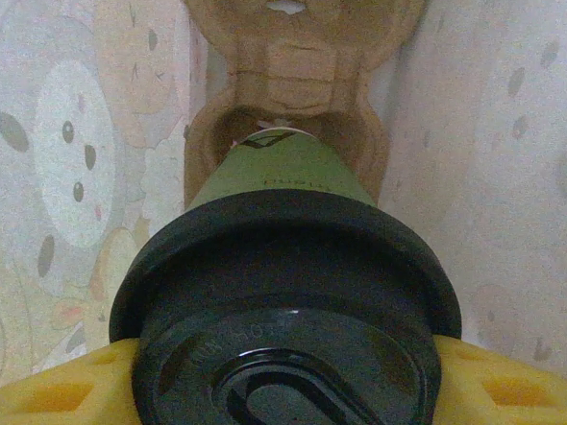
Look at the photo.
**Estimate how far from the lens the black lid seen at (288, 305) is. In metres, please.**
Its depth is about 0.065 metres.

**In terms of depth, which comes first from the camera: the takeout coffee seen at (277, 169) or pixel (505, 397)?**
That would be pixel (505, 397).

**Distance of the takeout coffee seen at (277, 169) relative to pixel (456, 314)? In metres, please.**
Close to 0.060 metres.

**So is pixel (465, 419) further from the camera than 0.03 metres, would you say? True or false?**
true

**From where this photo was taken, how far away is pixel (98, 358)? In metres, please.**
Estimated at 0.080 metres.

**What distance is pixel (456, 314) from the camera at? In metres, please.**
Close to 0.088 metres.

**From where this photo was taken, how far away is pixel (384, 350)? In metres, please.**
About 0.071 metres from the camera.

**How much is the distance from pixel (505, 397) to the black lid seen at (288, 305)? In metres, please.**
The distance is about 0.040 metres.

